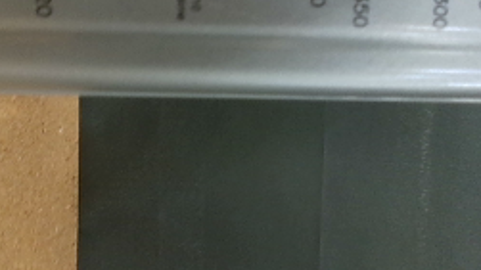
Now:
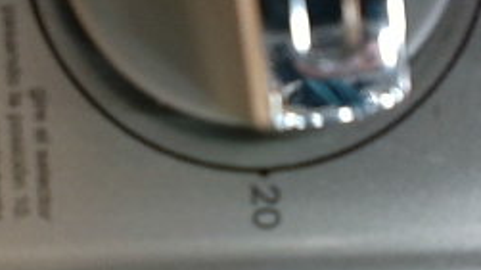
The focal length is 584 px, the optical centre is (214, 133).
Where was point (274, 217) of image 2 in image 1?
[49, 10]
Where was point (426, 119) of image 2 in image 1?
out of view
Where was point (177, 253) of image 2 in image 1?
out of view
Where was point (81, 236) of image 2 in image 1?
out of view
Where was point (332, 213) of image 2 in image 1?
[81, 10]
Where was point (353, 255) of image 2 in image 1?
[91, 34]
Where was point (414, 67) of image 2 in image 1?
out of view
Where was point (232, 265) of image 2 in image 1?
[24, 36]
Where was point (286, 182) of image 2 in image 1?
out of view
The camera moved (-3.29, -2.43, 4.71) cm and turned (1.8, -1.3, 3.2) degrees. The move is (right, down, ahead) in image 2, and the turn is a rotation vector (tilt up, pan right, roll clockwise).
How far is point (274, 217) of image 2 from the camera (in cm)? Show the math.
Match in image 1: (49, 10)
Lens distortion: small
Without the rotation = (49, 10) rotated by (-1.8, 1.3, -3.2) degrees = (58, 39)
Parallax in x = 58 - 274 = -216 px
Pixels from centre = 58 - 214 = -156 px
Depth = (focal length * move right - pixels from centre * move ahead) / parallax = (584 * (-3.29) - (-156) * 4.71) / (-216) = (-1921.36 - (-734.76)) / (-216) = -1186.6 / (-216) = 5.5 cm
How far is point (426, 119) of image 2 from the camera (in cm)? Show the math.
Match in image 1: out of view, so can't triangulate
Depth by eye ≈ 5.5 cm
